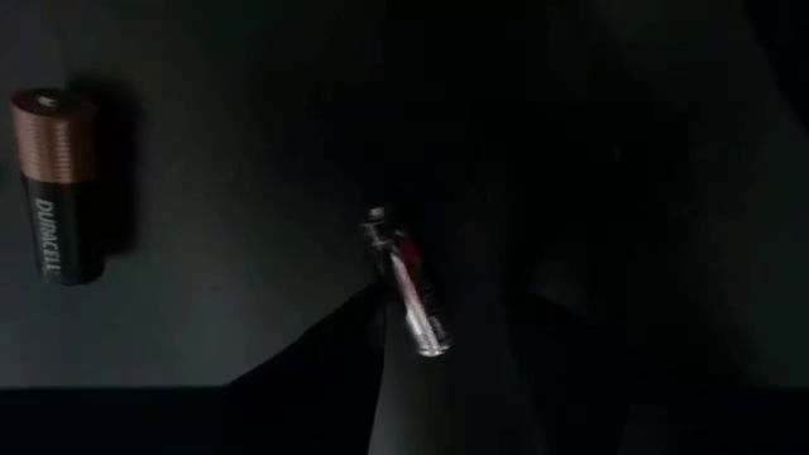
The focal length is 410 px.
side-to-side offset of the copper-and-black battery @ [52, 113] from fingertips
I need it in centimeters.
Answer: I'd say 8.6 centimeters to the left.
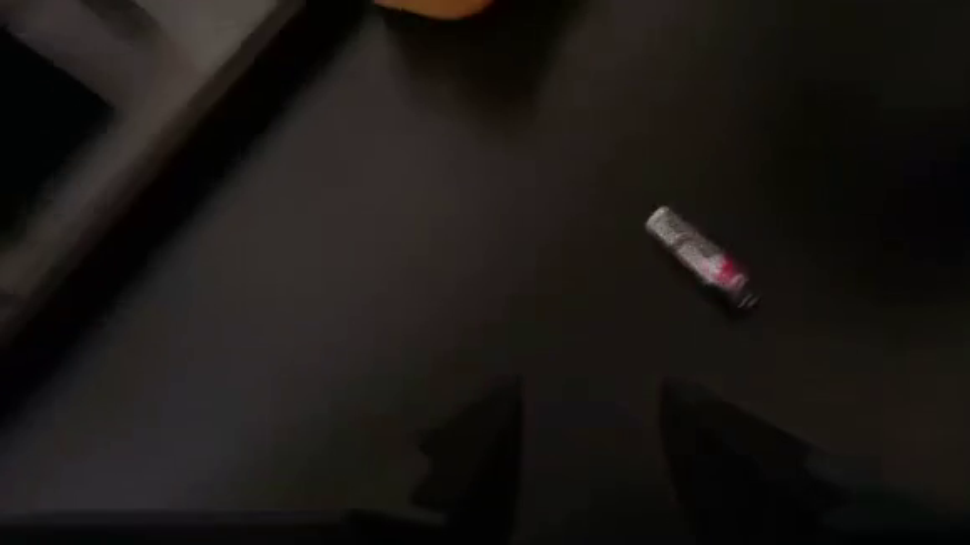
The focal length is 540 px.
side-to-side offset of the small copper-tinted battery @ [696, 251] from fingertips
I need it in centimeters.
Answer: I'd say 4.2 centimeters to the right.
